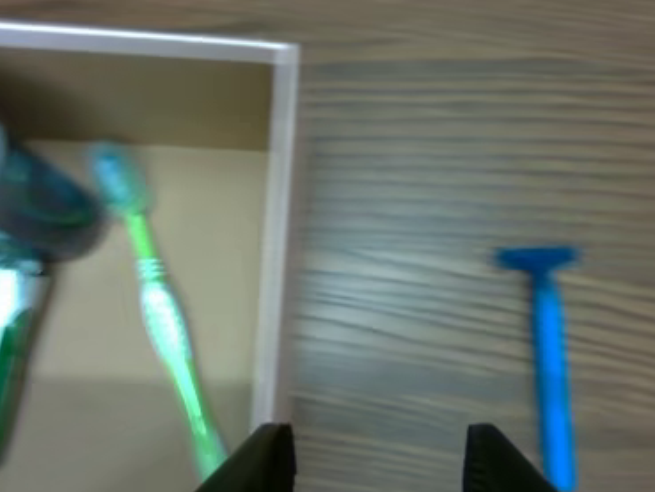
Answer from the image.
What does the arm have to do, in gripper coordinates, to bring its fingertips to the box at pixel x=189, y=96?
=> left 7.3 cm / up 3.0 cm / forward 16.5 cm
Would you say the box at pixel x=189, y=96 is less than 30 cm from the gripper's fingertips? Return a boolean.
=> true
